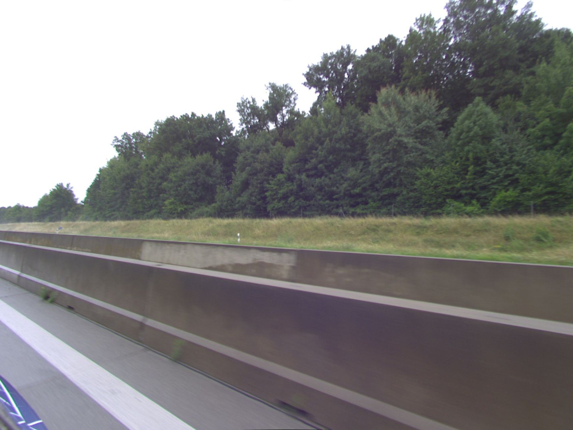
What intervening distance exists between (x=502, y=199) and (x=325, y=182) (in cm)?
1949

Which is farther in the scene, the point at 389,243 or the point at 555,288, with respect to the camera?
the point at 389,243

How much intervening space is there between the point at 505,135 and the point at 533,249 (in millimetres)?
16704

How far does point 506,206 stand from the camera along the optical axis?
103 ft

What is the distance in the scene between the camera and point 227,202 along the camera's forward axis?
60.0 m

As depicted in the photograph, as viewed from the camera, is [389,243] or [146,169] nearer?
[389,243]

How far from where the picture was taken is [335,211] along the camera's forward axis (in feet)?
140

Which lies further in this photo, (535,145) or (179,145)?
(179,145)

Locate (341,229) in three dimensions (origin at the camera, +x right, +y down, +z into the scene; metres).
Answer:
(4.96, 1.28, 32.22)

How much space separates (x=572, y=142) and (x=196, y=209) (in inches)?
2211

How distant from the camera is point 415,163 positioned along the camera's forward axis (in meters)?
38.7

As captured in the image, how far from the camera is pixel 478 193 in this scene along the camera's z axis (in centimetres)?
3335

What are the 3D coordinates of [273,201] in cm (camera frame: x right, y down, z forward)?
(-192, -184, 5119)

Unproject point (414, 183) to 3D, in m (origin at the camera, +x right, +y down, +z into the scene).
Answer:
(13.44, -3.20, 37.33)

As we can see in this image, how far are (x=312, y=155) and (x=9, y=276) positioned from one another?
3943 centimetres

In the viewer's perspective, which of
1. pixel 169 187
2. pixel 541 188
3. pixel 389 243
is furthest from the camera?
pixel 169 187

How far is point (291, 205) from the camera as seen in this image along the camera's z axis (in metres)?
48.9

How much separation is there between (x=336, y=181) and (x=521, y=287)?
40.4 meters

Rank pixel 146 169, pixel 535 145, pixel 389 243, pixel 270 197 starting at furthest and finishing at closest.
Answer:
1. pixel 146 169
2. pixel 270 197
3. pixel 535 145
4. pixel 389 243

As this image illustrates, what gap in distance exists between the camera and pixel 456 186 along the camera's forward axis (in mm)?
33820

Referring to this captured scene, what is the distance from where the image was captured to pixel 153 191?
7429cm

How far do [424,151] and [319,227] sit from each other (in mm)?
15641

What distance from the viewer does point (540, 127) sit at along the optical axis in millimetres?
32220
